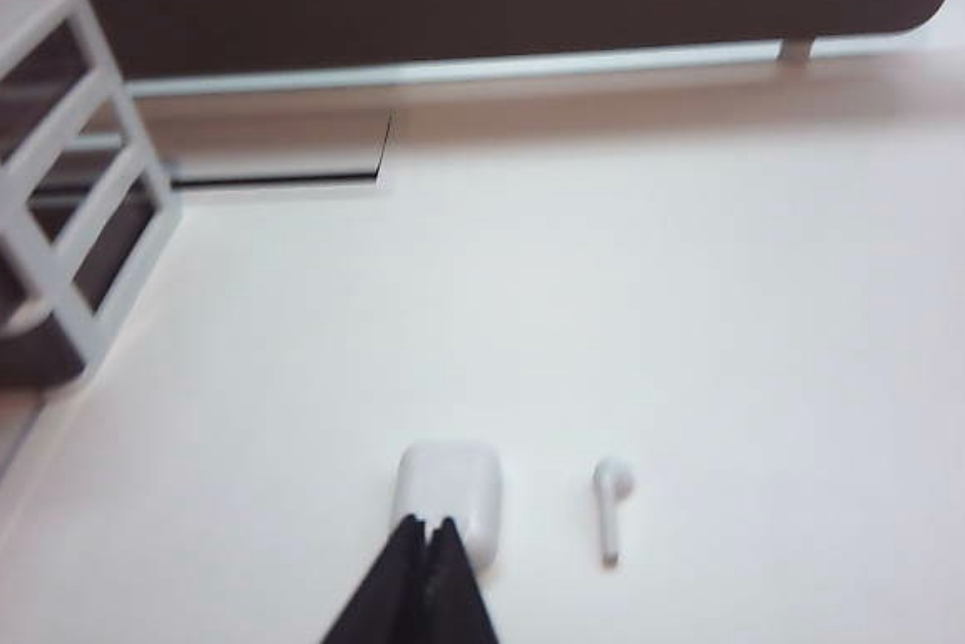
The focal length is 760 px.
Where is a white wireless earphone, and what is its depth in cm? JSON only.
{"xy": [614, 480], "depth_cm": 32.4}
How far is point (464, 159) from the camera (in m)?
0.535
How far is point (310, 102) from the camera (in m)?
0.612
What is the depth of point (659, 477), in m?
0.331
